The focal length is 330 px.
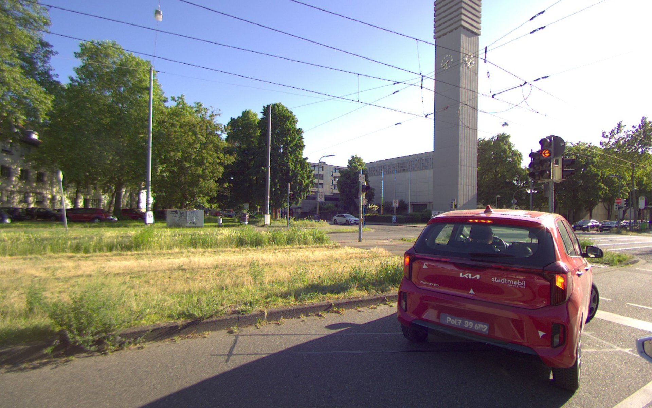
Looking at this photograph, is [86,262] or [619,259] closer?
[86,262]

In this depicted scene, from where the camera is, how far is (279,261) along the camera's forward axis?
8.46 meters

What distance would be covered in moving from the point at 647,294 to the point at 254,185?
42.0m

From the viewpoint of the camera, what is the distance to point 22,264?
22.4 ft

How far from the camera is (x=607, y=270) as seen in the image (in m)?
8.60

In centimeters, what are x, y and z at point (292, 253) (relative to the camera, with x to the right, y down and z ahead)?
(-106, 131, 976)

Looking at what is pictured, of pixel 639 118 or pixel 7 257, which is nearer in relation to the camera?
pixel 7 257

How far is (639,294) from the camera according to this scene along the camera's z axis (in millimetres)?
6209

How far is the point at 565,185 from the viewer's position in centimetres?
6022

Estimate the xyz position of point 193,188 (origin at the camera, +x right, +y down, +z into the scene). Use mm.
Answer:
(-11654, -1495, 28918)

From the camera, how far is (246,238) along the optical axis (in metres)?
12.3

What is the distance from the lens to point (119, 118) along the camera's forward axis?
32711mm

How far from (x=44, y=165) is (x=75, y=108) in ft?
97.7

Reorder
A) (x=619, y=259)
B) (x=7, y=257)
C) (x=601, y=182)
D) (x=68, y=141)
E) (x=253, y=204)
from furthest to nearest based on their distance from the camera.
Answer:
1. (x=601, y=182)
2. (x=253, y=204)
3. (x=68, y=141)
4. (x=619, y=259)
5. (x=7, y=257)

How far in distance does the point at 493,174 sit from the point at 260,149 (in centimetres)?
4579

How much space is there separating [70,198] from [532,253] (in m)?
74.4

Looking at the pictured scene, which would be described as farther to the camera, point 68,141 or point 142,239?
point 68,141

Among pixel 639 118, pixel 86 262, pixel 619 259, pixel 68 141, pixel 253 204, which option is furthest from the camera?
pixel 253 204

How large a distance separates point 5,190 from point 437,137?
62.7 m

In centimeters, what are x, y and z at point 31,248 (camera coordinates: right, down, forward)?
(-808, 109, 909)

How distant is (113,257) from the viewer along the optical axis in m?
8.45

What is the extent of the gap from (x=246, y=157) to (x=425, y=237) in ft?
154

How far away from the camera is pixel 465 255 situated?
122 inches
